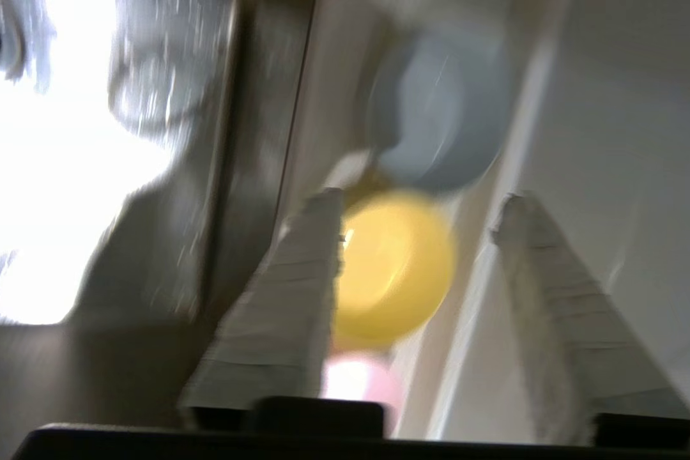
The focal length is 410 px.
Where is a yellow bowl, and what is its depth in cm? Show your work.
Location: (393, 282)
Opposite edges: (391, 344), (401, 191)
Size in the image = sqrt((401 - 391)**2 + (344 - 191)**2) = 153 px
Physical size ~ 12.6 cm
Distance from the camera = focal length * physical size / size in the image = 410 * 12.6 / 153 = 33.8 cm
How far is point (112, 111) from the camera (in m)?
0.424
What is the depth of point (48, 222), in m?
0.427
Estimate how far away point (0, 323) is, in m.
0.416
